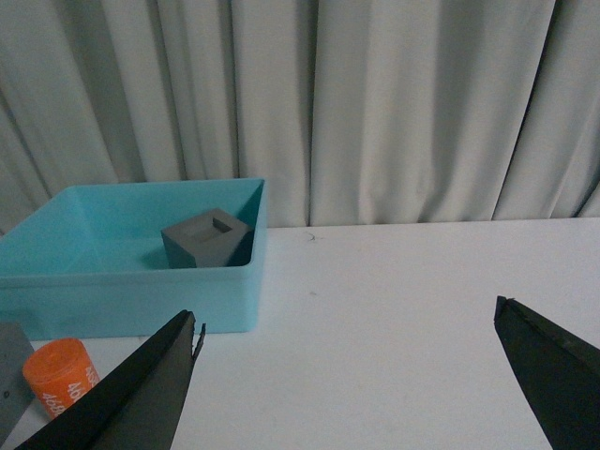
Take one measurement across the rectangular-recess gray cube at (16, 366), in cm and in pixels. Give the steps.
True size ~ 9.5 cm
Opposite edges: (16, 323), (16, 423)
Size in the image = 423 - 323 = 100 px
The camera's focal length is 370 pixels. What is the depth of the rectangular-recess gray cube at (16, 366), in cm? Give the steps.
Depth = focal length * true size / size in the image = 370 * 9.5 / 100 = 35.1 cm
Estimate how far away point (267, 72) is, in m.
0.504
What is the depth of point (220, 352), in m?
0.421
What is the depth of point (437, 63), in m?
0.508
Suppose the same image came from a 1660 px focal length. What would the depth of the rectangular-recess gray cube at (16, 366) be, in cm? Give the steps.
Depth = focal length * true size / size in the image = 1660 * 9.5 / 100 = 157.7 cm
